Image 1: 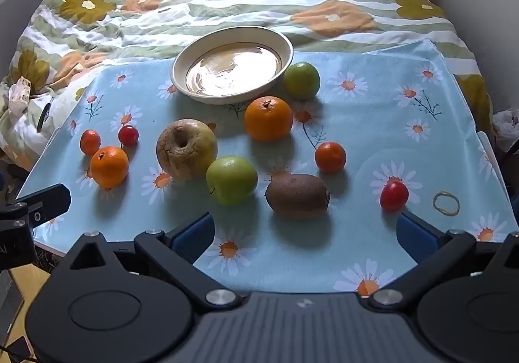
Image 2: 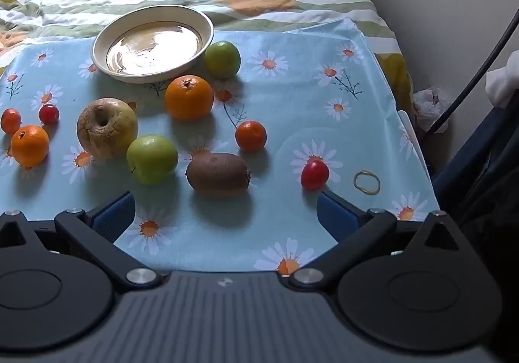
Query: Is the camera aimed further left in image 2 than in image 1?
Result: no
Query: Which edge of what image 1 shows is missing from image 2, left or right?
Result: left
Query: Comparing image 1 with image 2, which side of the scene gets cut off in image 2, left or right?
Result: left
